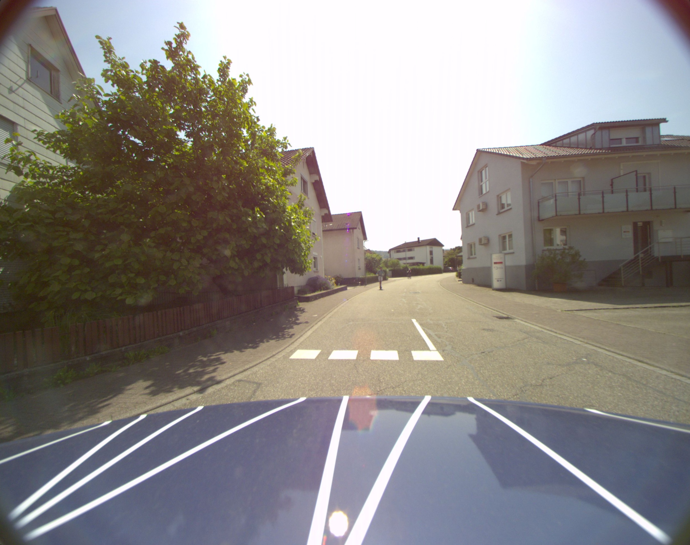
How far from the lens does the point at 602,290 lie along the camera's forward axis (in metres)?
12.7

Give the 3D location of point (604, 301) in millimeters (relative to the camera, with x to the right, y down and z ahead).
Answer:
(10777, 1116, 10133)

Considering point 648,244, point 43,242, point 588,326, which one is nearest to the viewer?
point 43,242

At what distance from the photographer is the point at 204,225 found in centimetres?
648

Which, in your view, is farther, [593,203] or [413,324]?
[593,203]

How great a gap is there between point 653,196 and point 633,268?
3.94m

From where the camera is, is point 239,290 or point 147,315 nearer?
point 147,315

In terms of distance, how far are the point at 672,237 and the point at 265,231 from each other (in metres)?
21.5

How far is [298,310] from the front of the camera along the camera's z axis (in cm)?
1058

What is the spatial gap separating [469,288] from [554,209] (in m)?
7.21

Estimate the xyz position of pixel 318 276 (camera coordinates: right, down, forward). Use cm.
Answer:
(-188, 12, 1646)

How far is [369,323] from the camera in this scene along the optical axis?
8.01 m

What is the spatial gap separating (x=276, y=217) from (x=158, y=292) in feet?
11.9

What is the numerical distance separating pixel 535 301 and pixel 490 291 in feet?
15.4

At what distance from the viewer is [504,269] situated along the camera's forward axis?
1495 centimetres

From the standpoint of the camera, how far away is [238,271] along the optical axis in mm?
6910

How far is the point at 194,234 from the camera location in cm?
613

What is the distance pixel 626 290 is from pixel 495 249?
6.58 metres

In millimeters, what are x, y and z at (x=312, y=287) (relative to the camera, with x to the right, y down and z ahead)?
(-2162, 791, 15652)

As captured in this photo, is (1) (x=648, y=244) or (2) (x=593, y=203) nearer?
(2) (x=593, y=203)

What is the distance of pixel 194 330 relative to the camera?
5.55 meters

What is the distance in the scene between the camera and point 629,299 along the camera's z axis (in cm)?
1034

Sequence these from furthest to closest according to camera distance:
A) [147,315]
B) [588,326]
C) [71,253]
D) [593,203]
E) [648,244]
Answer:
[648,244]
[593,203]
[147,315]
[588,326]
[71,253]
